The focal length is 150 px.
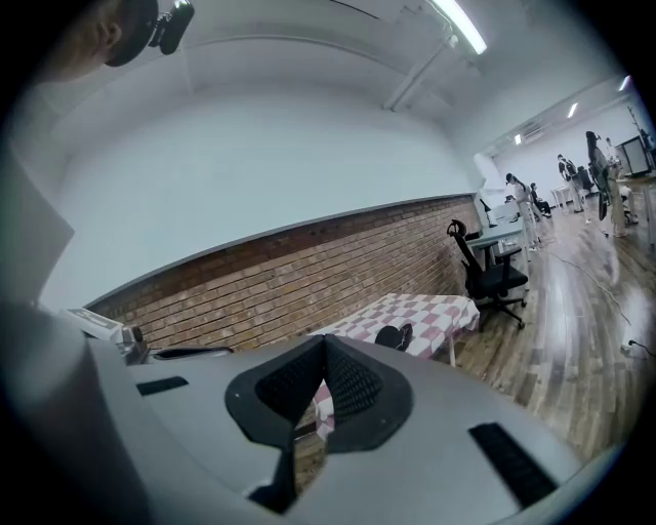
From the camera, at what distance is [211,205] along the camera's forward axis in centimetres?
72.5

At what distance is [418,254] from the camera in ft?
4.45

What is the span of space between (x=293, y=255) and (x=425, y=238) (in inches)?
52.06

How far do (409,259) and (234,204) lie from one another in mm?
1406

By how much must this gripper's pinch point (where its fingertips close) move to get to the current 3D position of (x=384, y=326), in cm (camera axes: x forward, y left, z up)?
(53.7, -25.9, -24.6)

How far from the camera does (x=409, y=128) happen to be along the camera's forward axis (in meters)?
1.55

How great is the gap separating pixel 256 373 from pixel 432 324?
719 mm

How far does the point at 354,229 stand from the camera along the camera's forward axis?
115.8 centimetres

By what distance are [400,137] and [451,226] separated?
1.15m

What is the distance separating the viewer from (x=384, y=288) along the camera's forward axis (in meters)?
1.16

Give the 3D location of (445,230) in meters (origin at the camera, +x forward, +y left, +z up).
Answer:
(1.608, -1.417, 0.365)

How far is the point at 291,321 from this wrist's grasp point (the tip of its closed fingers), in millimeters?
891

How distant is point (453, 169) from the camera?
1.78 metres

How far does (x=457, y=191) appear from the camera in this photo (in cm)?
169.1

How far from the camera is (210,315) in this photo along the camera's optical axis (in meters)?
0.75

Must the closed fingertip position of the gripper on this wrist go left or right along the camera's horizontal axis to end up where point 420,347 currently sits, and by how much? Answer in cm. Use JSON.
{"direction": "right", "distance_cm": 33.7}

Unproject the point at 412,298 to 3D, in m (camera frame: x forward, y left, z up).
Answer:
(0.880, -0.521, -0.241)

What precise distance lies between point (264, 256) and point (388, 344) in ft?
2.67

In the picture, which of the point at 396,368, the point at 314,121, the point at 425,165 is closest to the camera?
the point at 396,368

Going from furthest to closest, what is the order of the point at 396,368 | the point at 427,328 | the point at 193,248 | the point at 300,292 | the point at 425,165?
the point at 425,165, the point at 300,292, the point at 193,248, the point at 427,328, the point at 396,368

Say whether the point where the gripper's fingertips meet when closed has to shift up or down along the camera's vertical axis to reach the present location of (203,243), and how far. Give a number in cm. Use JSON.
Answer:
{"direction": "up", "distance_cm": 14.2}

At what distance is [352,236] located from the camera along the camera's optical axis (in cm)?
114.0

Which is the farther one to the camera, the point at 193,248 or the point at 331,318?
the point at 331,318

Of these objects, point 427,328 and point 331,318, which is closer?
point 427,328

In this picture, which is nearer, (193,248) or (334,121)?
(193,248)

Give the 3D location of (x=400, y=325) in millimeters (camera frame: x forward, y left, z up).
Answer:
(659, -336, -307)

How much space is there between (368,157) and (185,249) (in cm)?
147.2
